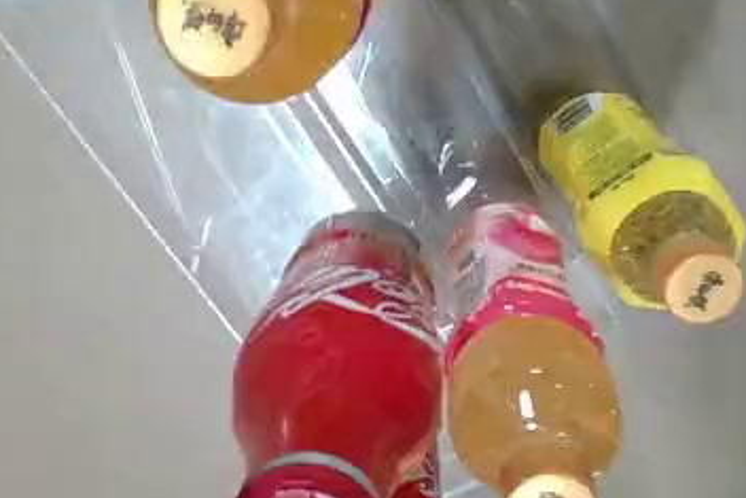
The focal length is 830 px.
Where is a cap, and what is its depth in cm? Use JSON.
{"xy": [212, 15], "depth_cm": 20.3}
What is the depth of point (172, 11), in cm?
20.4
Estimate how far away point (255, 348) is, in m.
0.195
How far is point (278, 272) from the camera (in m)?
0.389
